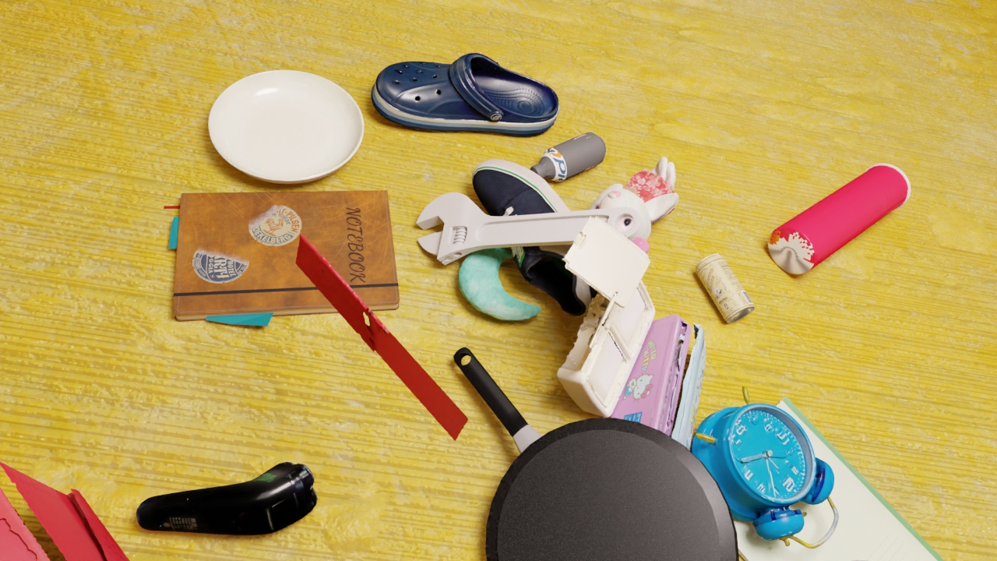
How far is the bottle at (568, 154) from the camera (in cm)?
93.3
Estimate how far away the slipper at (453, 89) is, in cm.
94.2
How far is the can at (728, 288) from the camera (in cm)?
87.2
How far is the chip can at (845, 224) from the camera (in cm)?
95.2
